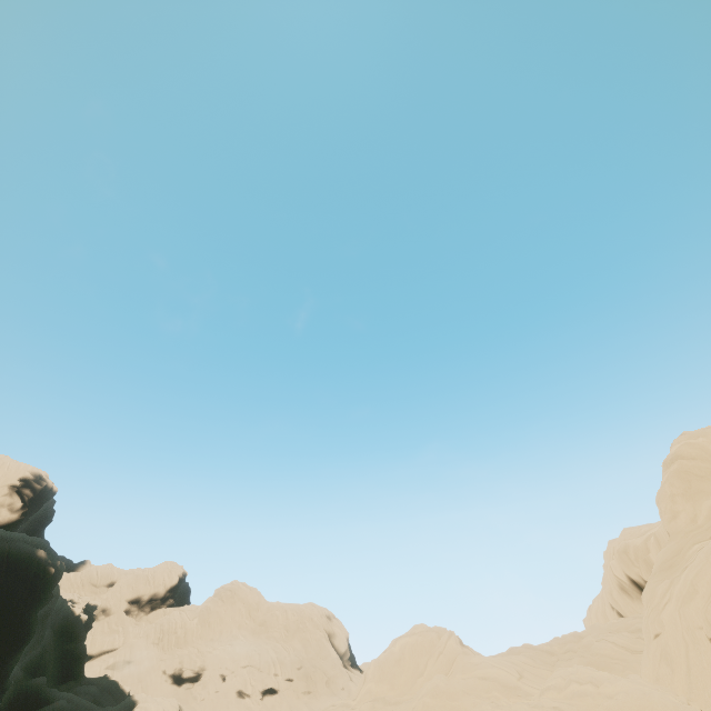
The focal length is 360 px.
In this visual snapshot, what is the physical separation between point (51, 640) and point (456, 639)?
168 feet

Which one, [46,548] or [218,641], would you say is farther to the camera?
[218,641]

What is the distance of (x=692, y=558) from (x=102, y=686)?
65118 mm

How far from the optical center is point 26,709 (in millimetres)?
34656

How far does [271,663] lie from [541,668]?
214 feet

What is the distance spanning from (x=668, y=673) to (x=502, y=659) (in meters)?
8.90

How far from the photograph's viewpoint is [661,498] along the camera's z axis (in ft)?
70.7

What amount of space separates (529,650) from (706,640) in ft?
43.0

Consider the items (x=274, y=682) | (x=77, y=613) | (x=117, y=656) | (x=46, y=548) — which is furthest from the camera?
(x=117, y=656)

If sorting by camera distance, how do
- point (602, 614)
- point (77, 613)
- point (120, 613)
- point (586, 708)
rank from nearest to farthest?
point (586, 708) < point (602, 614) < point (77, 613) < point (120, 613)

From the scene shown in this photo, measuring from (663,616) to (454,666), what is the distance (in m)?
11.2

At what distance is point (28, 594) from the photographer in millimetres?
33531

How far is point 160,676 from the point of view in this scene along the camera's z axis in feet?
218

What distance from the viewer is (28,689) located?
35.9 metres

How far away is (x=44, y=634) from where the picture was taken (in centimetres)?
3912

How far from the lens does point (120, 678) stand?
6531cm

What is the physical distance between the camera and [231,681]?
6444 centimetres

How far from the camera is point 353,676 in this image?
217 ft

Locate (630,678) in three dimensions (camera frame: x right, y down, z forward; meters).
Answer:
(10.47, 12.29, 13.54)

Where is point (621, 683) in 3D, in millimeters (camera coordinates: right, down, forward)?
(9326, 11507, 12461)

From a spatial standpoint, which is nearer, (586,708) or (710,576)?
(586,708)

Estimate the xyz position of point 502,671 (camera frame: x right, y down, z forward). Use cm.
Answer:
(749, 1609, 1809)

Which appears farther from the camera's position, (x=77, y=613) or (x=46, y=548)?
(x=77, y=613)
